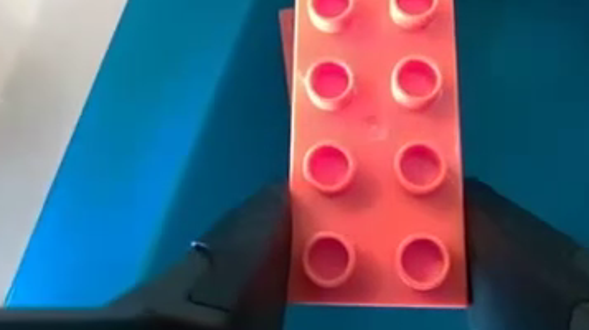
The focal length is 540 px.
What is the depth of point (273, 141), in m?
0.21
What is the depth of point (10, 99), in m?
0.22
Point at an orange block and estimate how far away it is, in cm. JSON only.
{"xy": [376, 167], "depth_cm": 9.8}
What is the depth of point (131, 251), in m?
0.20
